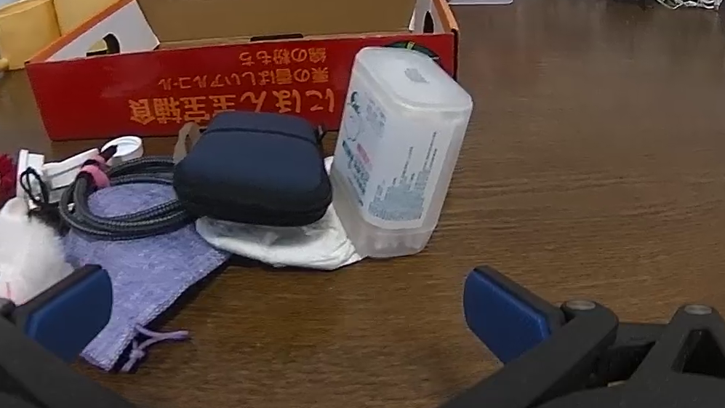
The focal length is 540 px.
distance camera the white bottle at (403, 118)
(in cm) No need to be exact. Roughly 22 centimeters from the viewpoint.
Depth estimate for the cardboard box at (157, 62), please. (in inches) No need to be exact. It's roughly 15 inches from the lens.
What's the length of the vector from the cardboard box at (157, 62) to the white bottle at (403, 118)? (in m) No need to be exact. About 0.21 meters.
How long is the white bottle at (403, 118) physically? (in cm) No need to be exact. 10 centimeters, roughly.
